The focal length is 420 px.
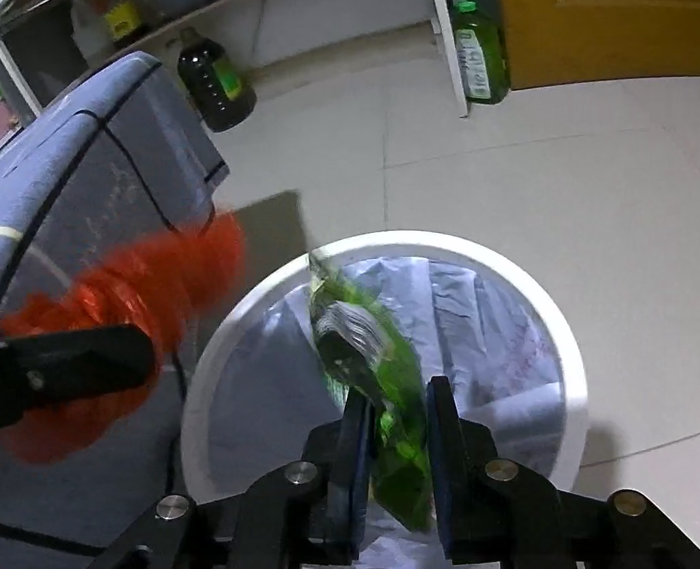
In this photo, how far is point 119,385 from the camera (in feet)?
0.320

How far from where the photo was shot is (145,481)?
0.752 feet

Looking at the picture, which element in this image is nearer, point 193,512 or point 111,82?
point 193,512

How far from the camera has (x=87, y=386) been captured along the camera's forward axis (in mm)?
90

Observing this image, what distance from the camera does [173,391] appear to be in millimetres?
289

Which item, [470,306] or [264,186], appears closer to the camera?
[470,306]

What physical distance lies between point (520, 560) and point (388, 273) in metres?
0.255

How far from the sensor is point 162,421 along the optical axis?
265 millimetres

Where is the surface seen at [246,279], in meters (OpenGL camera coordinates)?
(-0.183, 0.010, -0.726)

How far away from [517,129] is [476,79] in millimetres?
150

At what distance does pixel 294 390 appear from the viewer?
326 millimetres

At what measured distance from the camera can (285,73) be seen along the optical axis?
47.73 inches

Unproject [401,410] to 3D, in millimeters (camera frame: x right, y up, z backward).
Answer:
(13, -32, -103)

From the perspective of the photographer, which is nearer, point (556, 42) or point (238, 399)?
point (238, 399)

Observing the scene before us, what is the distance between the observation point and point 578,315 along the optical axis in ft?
1.574

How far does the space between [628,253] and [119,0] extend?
4.429 feet
